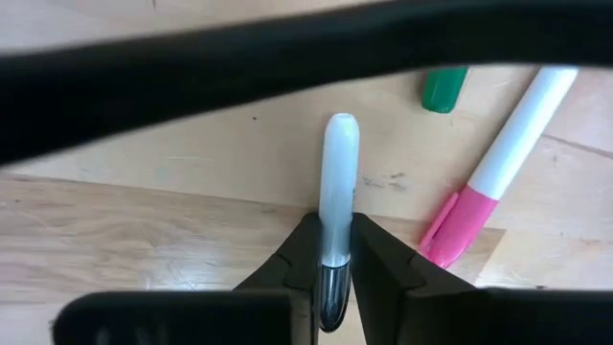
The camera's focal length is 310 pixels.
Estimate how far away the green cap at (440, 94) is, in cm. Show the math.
Physical size ≈ 1.3 cm
Edges: (434, 112), (449, 68)
Size in pixels = √((449 − 434)² + (112 − 68)²) = 46 px
Depth = focal length × physical size ÷ size in pixels = 310 × 1.3 ÷ 46 = 8.8 cm
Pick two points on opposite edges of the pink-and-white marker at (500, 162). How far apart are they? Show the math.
Physical size ≈ 1.2 cm
Edges: (486, 153), (516, 173)
Size in pixels = √((516 − 486)² + (173 − 153)²) = 36 px
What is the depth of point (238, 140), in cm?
9.1
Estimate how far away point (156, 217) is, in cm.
9.6
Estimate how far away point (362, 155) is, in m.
0.103
